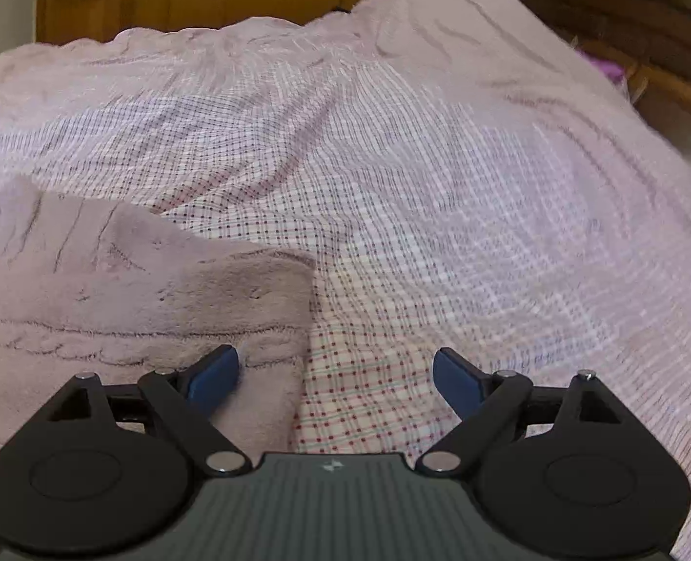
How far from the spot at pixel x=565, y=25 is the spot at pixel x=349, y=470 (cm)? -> ~173.3 cm
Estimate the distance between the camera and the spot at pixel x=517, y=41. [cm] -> ~81.3 cm
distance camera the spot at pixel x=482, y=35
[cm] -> ~85.9 cm
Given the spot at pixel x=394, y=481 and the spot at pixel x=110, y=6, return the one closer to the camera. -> The spot at pixel x=394, y=481
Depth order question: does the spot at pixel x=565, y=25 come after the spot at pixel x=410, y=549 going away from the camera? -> Yep
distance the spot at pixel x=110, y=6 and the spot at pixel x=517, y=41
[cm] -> ~356.8 cm
